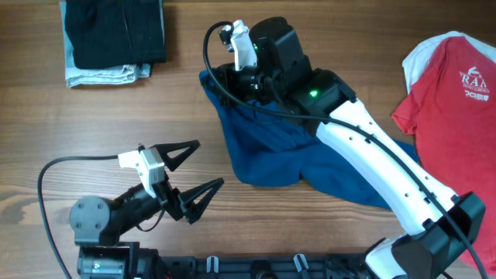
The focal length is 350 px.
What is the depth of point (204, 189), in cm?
56.1
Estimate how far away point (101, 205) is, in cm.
49.3
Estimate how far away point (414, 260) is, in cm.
43.9
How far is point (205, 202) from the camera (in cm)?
58.0
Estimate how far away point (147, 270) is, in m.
0.675
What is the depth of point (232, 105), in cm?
58.1
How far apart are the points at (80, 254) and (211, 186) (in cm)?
22.9
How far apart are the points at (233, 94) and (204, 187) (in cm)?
15.8
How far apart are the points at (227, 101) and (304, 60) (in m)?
0.144
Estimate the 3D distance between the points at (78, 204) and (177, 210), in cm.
15.1
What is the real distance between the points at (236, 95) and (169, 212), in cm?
21.8
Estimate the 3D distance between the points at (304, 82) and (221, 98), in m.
0.145
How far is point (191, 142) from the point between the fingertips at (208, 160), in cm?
4.9
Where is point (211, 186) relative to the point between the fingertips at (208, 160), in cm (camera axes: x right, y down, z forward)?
0.8, 3.8, -4.2
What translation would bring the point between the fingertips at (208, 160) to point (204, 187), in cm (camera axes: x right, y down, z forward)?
-0.1, 4.0, -5.0
